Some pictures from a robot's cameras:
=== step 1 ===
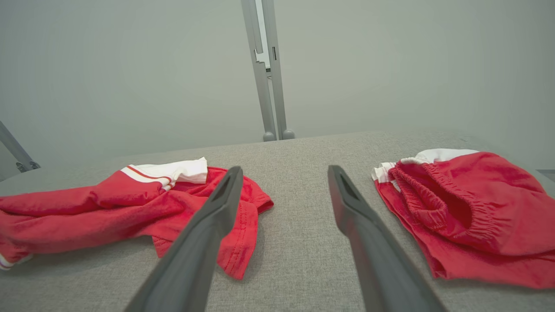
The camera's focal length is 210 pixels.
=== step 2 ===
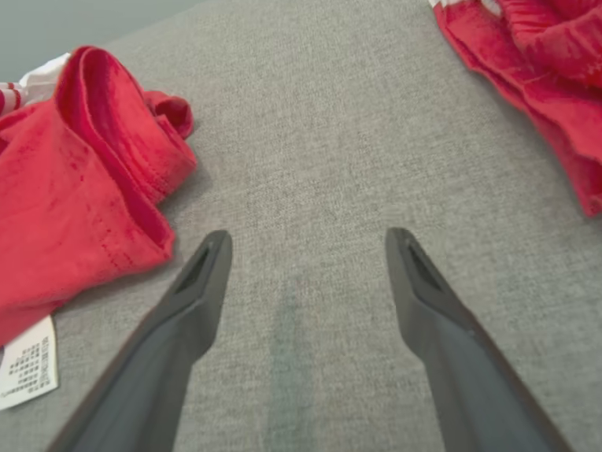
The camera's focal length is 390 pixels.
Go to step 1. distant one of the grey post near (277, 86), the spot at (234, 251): the grey post near (277, 86)
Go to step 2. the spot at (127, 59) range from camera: 27.5 cm
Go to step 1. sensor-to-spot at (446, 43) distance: 56.4 cm
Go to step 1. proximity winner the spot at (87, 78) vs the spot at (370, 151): the spot at (370, 151)
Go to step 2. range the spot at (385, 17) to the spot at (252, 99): 8.3 cm
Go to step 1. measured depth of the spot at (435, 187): 20.8 cm
